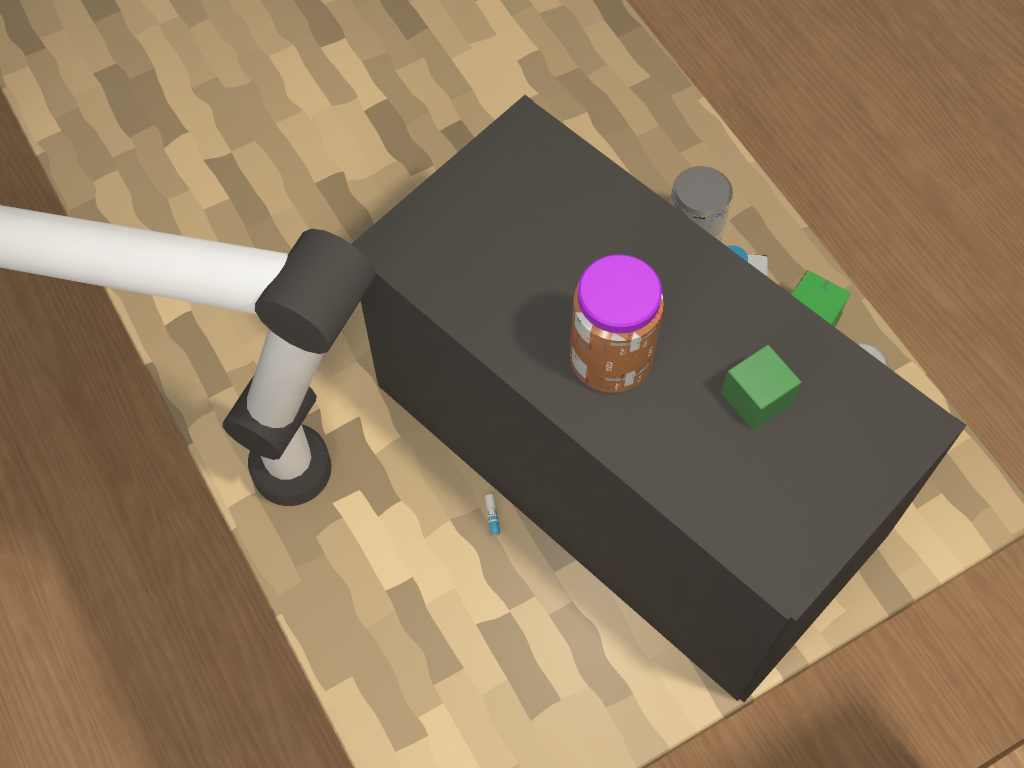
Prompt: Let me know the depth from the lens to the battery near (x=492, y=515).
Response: roughly 1.4 m

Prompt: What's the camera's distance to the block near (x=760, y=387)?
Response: roughly 1.2 m

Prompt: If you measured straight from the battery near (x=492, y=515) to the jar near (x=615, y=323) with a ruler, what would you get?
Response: roughly 0.4 m

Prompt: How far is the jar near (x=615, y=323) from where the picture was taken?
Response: roughly 1.1 m

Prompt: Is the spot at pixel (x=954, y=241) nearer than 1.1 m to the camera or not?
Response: no

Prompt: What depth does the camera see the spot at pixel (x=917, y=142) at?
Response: roughly 2.6 m

